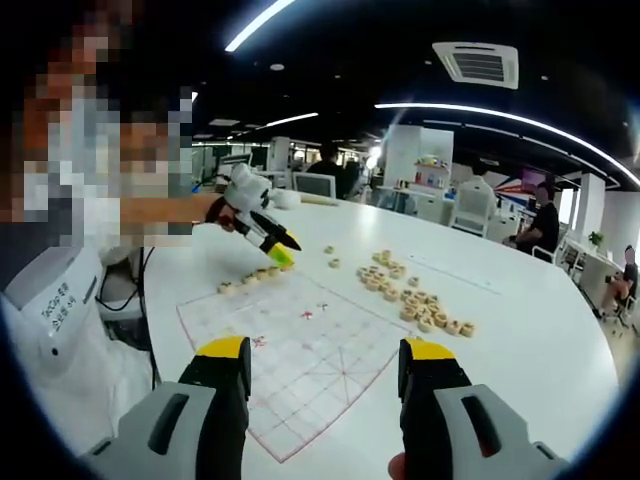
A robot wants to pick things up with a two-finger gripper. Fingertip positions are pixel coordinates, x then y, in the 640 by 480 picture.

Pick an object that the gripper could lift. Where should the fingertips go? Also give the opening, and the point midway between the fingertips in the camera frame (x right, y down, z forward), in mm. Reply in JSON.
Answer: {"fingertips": [[217, 284], [235, 295]], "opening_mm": 56, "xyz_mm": [-176, 86, 340]}

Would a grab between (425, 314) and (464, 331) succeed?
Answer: No

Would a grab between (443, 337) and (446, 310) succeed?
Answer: Yes

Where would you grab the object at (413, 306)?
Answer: [[399, 304], [444, 309]]

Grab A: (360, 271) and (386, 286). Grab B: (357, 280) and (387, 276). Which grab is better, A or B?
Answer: B

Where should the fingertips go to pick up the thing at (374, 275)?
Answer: [[361, 286], [393, 284]]

